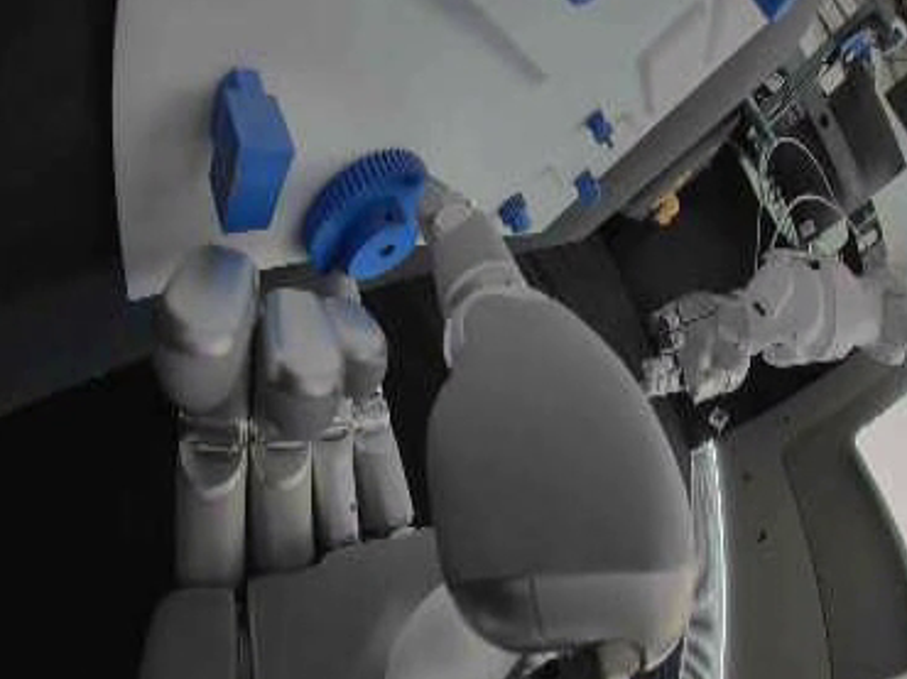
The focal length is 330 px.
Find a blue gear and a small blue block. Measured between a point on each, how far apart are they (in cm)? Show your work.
Blue gear: pixel (364, 221), depth ~ 12.7 cm
Small blue block: pixel (251, 136), depth ~ 5.4 cm
Difference in the image plane ~ 1.3 cm
Depth difference = 12.7 - 5.4 = 7.3 cm
Straight-line distance = sqrt(difference in the image plane**2 + depth difference**2) = sqrt(1.3**2 + 7.3**2) = 7.4 cm
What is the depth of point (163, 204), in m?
0.077
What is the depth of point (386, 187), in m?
0.122
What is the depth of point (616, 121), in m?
0.200
